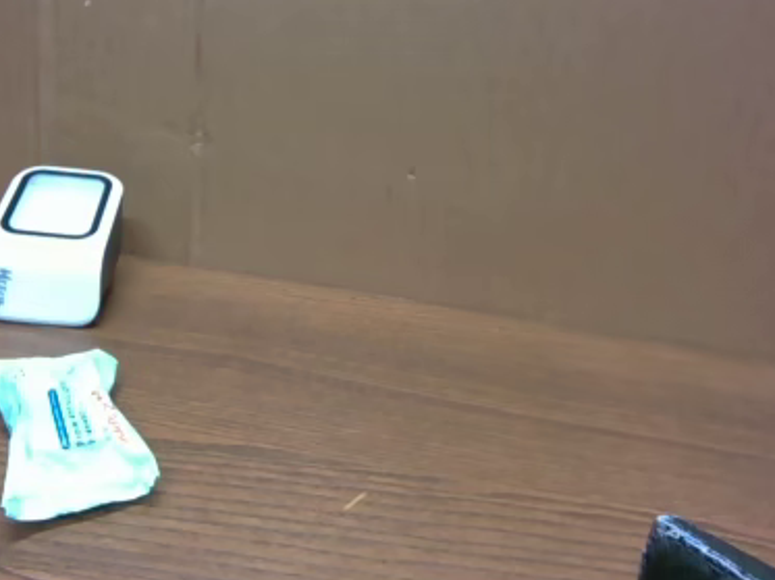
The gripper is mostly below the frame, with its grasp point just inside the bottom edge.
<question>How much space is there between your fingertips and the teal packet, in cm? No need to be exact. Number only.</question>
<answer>27</answer>
